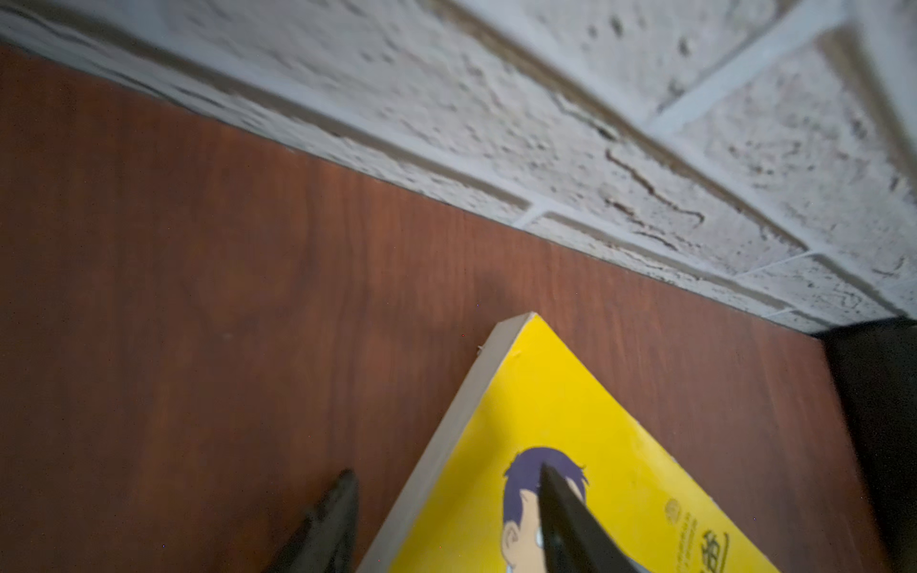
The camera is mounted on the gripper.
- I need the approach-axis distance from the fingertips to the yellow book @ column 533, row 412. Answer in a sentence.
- The remaining forward travel before the fingers are even with the yellow book @ column 533, row 412 is 0.021 metres.
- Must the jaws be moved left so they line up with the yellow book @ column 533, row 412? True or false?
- False
